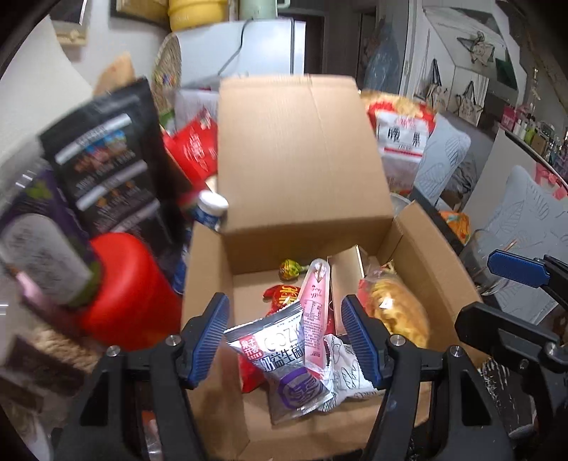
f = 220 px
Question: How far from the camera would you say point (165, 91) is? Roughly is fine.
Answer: Point (165, 91) sits about 36 centimeters away.

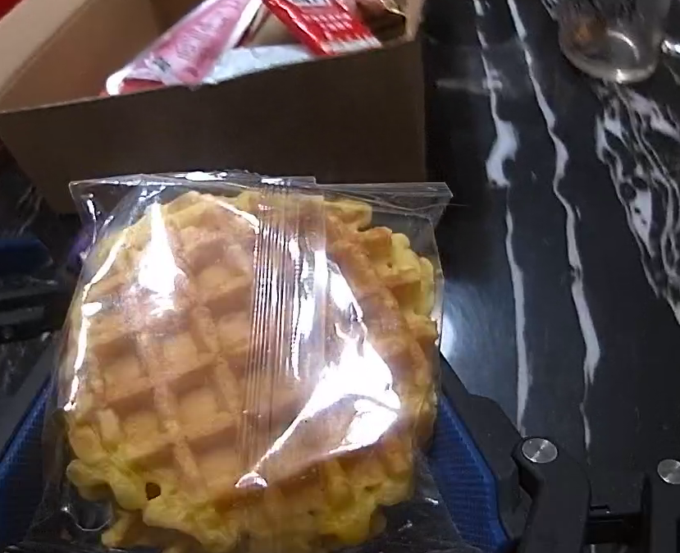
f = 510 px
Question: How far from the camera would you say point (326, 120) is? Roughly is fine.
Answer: Point (326, 120) sits about 20 centimeters away.

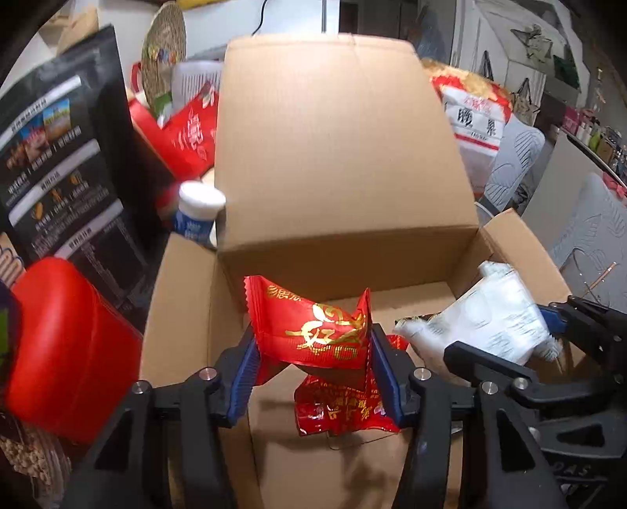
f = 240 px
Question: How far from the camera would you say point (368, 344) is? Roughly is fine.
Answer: Point (368, 344) sits about 10 centimeters away.

